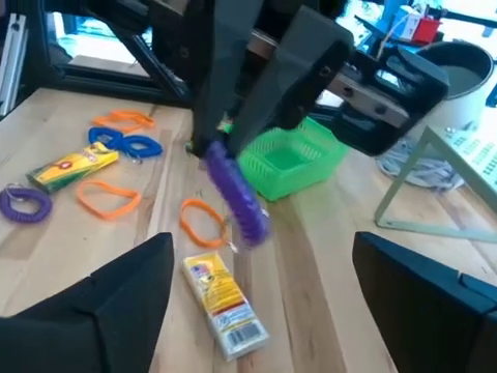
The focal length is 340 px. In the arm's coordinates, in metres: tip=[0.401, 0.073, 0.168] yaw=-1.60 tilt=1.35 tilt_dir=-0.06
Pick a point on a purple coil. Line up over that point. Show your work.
Purple coil: at (224, 169)
Going straight down, the gripper lands: below the picture
Gap right in the picture ≈ -0.018 m
Gap up in the picture ≈ 0.016 m
Picture right, in the arm's axes = (cos(yaw), sin(yaw)) = (cos(-1.60), sin(-1.60)) = (-0.029, -1.000)
Picture up, in the arm's axes = (-sin(yaw), cos(yaw)) = (1.000, -0.029)
Move = gap right × picture right + gap up × picture up = -0.018 × (-0.029, -1.000) + 0.016 × (1.000, -0.029) = (0.017, 0.018) m
New position = tip + move = (0.401, 0.073) + (0.017, 0.018) = (0.418, 0.091) m
Distance to move = √(0.017² + 0.018²) = 0.025 m
Lined up before the move (within 0.02 m)? 0.025 ≥ 0.02, so no
